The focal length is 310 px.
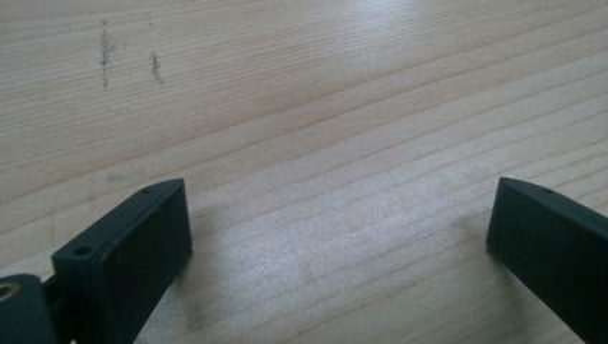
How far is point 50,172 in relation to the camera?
0.11 m

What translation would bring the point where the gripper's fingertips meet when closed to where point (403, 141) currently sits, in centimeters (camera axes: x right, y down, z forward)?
(2.7, -1.9, 0.2)

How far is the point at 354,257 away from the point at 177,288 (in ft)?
0.18

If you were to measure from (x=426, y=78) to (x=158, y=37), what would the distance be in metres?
0.12

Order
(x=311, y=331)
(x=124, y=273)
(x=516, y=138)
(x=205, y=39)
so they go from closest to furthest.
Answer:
1. (x=124, y=273)
2. (x=311, y=331)
3. (x=516, y=138)
4. (x=205, y=39)

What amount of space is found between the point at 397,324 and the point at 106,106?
13.1cm

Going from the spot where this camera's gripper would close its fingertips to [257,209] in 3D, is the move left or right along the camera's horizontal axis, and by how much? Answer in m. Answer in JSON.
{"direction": "left", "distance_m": 0.025}

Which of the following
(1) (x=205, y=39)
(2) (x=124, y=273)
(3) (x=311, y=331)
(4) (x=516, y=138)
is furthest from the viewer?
(1) (x=205, y=39)

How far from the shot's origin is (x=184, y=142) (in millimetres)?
116

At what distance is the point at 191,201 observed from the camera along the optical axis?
0.349ft

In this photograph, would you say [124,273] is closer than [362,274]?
Yes

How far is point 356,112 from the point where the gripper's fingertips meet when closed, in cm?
3.3

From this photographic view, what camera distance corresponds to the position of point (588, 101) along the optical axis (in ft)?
0.40

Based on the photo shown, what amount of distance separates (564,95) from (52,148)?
0.655 ft

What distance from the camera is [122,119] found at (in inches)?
4.75

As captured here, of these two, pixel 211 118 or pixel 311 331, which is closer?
pixel 311 331

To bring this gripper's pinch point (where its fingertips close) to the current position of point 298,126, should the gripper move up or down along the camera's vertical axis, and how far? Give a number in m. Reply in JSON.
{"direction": "up", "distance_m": 0.025}

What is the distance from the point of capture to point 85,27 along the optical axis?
14.3cm

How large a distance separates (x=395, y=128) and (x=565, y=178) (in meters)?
0.06

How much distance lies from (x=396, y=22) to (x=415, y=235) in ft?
0.33

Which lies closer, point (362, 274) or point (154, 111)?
point (362, 274)

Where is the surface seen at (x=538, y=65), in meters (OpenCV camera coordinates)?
(0.099, -0.045, 0.130)

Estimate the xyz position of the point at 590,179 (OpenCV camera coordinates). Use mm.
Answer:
(100, 3, 108)

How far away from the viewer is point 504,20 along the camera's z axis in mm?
142

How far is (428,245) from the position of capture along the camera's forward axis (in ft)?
0.32

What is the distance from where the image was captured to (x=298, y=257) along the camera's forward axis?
9.8 centimetres

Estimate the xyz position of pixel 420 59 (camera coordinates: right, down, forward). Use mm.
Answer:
(50, -48, 132)
